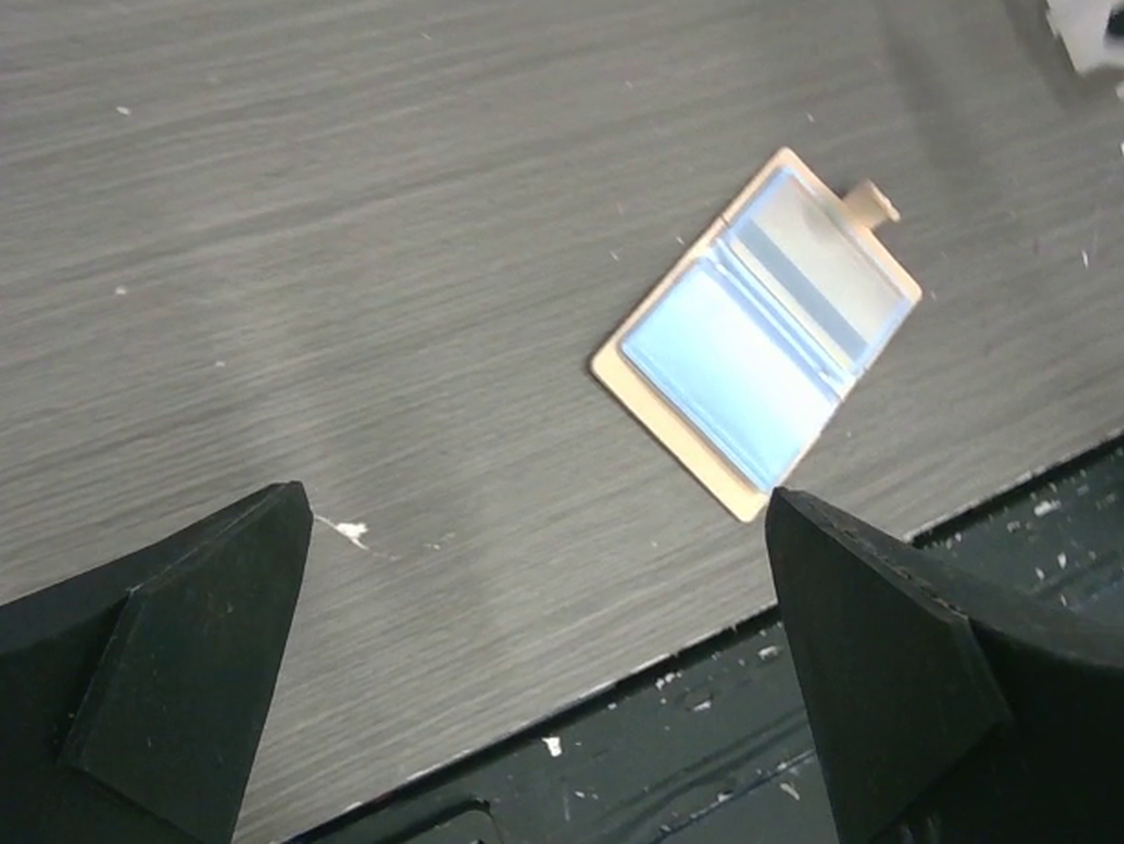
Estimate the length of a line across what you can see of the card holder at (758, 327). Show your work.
Real span ~ 10.4 cm
Edges: (690, 248), (849, 392)
Span in pixels = sqrt((849 - 690)**2 + (392 - 248)**2) = 215 px
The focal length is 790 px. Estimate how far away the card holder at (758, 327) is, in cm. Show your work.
Depth = focal length * real span / span in pixels = 790 * 10.4 / 215 = 38.2 cm
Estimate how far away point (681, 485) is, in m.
0.356
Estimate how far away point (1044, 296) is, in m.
0.430
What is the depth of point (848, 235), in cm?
39.3
